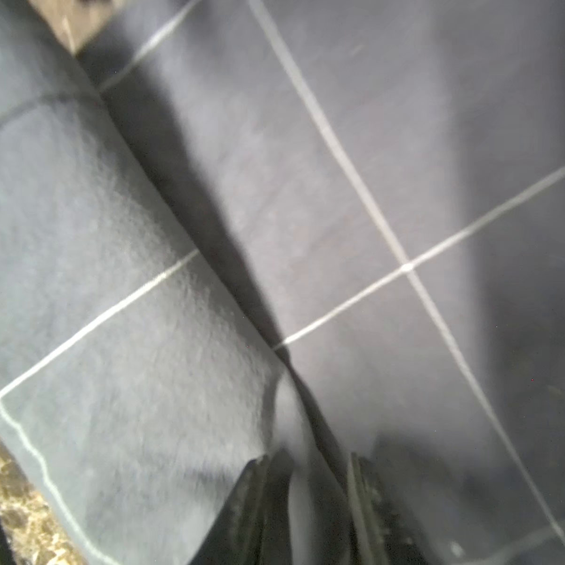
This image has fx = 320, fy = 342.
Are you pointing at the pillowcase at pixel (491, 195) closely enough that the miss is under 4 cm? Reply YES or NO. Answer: NO
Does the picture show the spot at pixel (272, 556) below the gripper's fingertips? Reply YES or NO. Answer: YES
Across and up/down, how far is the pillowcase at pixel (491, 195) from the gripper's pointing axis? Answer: right: 5.4 cm, then up: 6.9 cm
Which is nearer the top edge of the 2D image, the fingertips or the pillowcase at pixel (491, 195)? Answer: the pillowcase at pixel (491, 195)
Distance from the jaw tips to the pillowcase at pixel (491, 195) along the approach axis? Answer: ~3.1 cm
